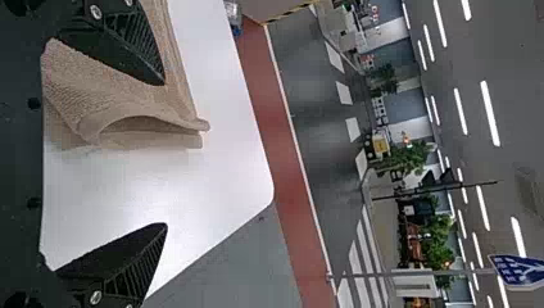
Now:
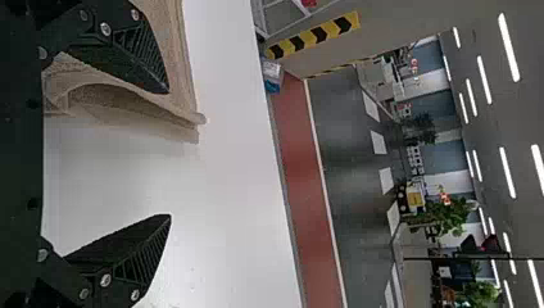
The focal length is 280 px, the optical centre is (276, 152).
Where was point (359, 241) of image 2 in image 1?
[331, 184]
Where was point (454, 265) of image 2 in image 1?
[417, 203]
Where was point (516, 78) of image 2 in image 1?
[467, 17]
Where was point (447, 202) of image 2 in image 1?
[409, 145]
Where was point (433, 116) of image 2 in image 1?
[394, 66]
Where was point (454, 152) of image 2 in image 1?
[415, 99]
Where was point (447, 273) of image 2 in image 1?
[411, 211]
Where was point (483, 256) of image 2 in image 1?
[440, 187]
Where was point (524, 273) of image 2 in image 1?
[473, 199]
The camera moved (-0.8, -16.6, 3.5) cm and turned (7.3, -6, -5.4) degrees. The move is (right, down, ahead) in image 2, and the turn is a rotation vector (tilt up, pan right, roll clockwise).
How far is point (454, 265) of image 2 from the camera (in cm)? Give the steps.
In image 1: (417, 203)
Lens distortion: small
Corrected for the turn = (417, 203) rotated by (-7.3, 6, 5.4) degrees = (454, 261)
Parallax in y = 261 - 265 = -4 px, too small to triangulate
Depth by eye ~ 1202.6 cm
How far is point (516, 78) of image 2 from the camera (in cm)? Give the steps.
In image 1: (467, 17)
Lens distortion: small
Corrected for the turn = (467, 17) rotated by (-7.3, 6, 5.4) degrees = (513, 70)
Parallax in y = 70 - 78 = -8 px, too small to triangulate
Depth by eye ~ 500.6 cm
